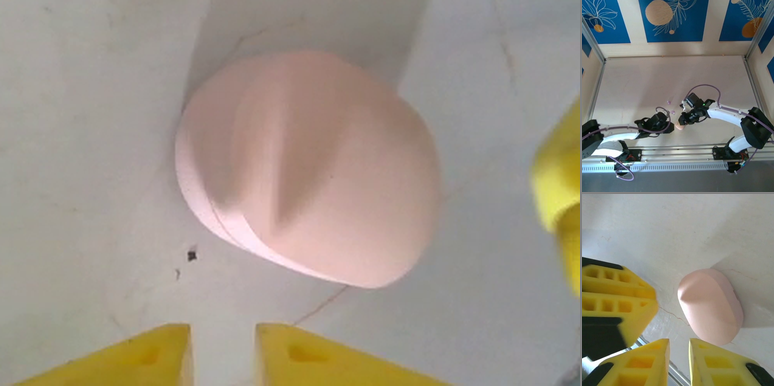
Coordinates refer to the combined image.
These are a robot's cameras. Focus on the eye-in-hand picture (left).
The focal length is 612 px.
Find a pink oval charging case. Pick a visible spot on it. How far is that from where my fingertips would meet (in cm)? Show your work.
Where the fingertips would meet: at (223, 354), depth ≈ 9.4 cm
Pink oval charging case: at (314, 166), depth ≈ 11.2 cm
Forward = object depth - fingertip depth = 11.2 - 9.4 = 1.8 cm
Right of the fingertips ≈ 1.7 cm
Down from the fingertips ≈ -2.8 cm
Distance = sqrt(forward^2 + right^2 + down^2) = sqrt(1.8^2 + 1.7^2 + (-2.8)^2) = 3.7 cm
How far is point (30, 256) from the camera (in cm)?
10.8
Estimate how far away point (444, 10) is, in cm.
17.3
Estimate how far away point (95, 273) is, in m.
0.115
